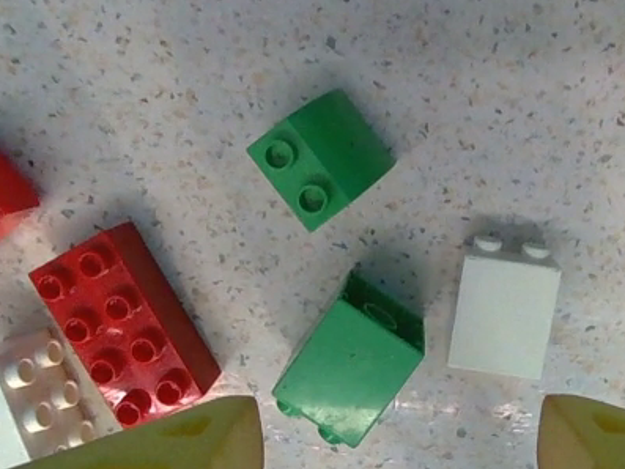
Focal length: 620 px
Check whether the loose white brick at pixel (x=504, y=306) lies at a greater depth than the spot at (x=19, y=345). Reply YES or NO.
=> NO
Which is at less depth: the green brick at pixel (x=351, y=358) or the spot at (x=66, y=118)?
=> the green brick at pixel (x=351, y=358)
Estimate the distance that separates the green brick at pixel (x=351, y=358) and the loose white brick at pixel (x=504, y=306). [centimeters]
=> 5 centimeters
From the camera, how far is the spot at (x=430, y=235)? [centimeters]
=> 21 centimeters
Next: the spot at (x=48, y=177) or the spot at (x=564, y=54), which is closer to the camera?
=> the spot at (x=564, y=54)
